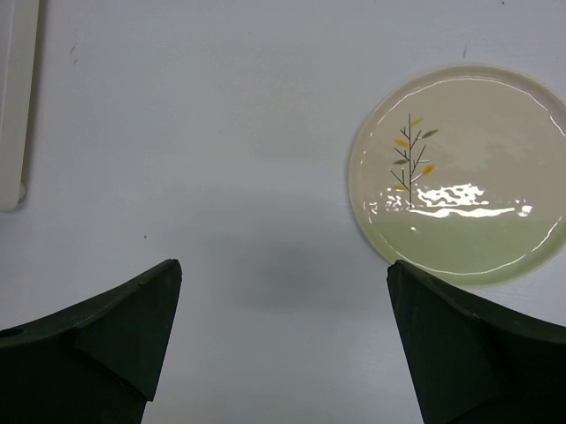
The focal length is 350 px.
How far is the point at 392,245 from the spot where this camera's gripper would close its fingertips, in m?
0.22

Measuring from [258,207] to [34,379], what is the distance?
0.33 m

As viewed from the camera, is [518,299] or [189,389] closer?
[518,299]

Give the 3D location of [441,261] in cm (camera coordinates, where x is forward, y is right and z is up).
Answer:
(33.4, 14.7, -4.3)

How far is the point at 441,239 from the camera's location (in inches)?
13.17

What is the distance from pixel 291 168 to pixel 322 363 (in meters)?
0.21

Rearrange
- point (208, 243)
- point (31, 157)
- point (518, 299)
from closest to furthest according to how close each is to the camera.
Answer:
point (518, 299) → point (208, 243) → point (31, 157)

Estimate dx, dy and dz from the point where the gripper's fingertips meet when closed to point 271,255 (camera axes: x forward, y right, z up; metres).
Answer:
(0.233, -0.017, -0.022)

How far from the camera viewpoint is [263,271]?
1.259ft

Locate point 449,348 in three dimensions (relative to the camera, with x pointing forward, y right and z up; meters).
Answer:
(0.094, 0.044, -0.036)

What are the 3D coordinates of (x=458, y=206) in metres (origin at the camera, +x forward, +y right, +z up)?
(0.331, 0.162, 0.010)

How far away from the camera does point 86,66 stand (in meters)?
0.45

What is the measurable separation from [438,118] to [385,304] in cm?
19.1

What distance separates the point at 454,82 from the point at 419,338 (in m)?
0.30

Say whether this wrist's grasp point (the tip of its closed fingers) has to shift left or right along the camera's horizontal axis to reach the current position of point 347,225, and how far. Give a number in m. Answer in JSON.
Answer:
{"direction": "right", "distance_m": 0.063}

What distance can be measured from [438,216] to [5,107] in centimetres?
51.3

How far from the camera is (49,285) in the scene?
0.46 meters

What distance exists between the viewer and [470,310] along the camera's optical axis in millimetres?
89

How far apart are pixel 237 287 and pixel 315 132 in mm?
191

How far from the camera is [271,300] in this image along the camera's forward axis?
38.1 cm

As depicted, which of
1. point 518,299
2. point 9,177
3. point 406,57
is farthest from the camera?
point 9,177

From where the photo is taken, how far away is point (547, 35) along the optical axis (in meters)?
0.32

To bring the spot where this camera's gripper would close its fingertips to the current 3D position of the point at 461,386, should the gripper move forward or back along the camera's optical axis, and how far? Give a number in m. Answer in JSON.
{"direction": "back", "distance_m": 0.061}

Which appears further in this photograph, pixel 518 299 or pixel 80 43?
pixel 80 43

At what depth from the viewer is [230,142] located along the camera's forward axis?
39.5cm

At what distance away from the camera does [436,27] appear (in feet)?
1.12

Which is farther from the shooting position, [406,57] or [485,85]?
[406,57]
